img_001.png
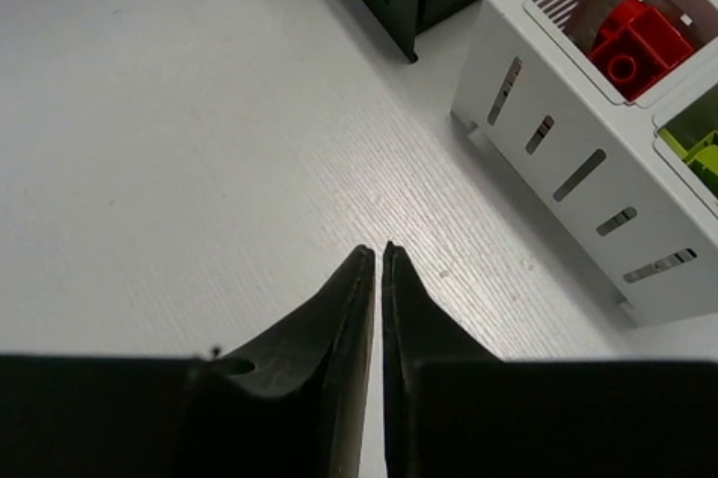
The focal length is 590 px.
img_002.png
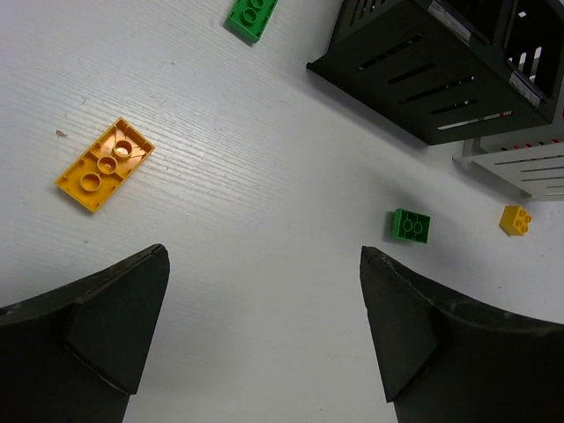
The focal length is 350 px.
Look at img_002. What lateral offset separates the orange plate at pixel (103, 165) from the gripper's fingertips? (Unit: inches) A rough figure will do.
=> My estimate is 5 in left.
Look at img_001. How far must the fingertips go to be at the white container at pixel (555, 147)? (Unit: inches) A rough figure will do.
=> roughly 8 in
